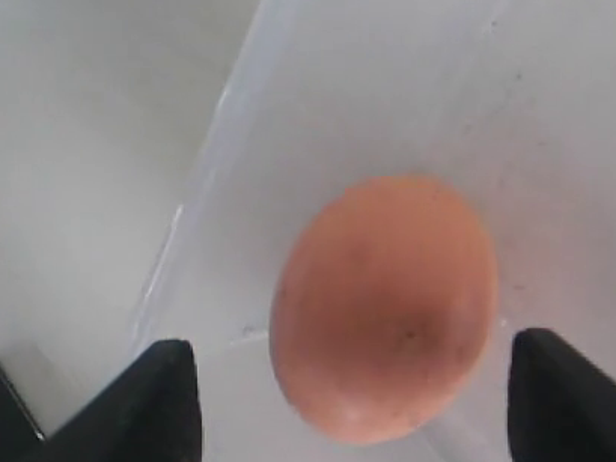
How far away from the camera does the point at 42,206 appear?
0.291m

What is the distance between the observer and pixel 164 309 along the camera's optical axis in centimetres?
24.6

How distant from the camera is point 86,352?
0.929 ft

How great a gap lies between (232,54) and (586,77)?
0.335 ft

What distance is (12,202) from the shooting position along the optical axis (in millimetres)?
308

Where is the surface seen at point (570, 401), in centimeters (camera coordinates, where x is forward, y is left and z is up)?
(9.3, -3.2, -2.1)

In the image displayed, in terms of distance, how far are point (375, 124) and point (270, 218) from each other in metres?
0.046

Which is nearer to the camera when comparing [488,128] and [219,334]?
[488,128]

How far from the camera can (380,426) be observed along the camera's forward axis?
13.2cm

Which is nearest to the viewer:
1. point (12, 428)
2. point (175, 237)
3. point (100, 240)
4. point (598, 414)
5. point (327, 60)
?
point (598, 414)

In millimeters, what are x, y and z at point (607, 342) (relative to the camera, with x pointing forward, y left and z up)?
(146, -59, -22)

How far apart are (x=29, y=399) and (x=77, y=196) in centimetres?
10.2

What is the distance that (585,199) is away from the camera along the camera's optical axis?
0.475 ft

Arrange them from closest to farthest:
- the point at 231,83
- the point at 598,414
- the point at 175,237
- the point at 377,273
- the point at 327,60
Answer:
the point at 598,414
the point at 377,273
the point at 327,60
the point at 231,83
the point at 175,237

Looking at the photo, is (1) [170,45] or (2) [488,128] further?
(1) [170,45]

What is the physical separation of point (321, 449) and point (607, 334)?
3.56 inches

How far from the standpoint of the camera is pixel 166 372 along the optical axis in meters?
0.105

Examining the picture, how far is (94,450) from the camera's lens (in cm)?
8.6

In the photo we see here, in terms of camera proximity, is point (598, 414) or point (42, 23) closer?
point (598, 414)

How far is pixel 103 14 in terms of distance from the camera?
0.247m

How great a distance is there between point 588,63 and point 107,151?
0.168 metres

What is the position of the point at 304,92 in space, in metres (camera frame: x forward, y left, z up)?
(0.191, 0.001, 0.036)

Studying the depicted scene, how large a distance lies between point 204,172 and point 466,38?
9.5 centimetres
